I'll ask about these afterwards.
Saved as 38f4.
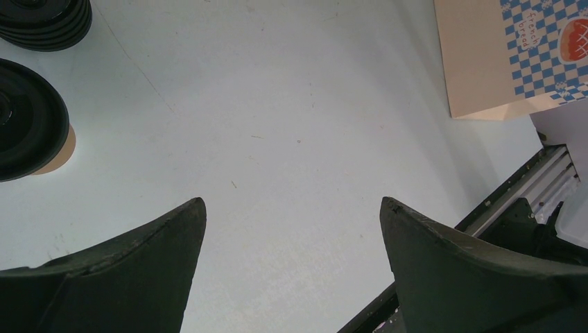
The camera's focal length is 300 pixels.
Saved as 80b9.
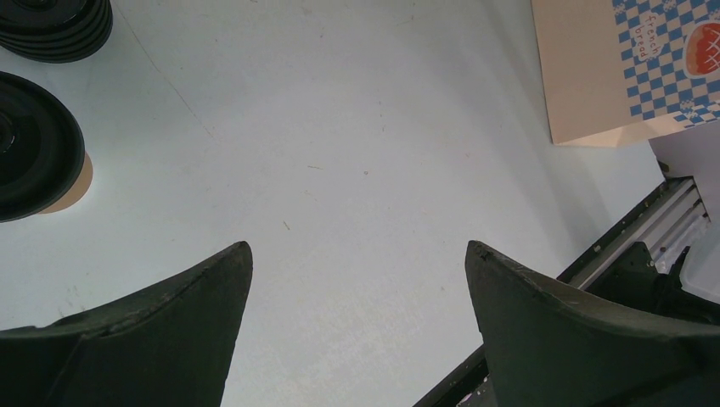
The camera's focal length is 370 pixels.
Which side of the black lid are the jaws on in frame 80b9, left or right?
right
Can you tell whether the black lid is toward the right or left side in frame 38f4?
left
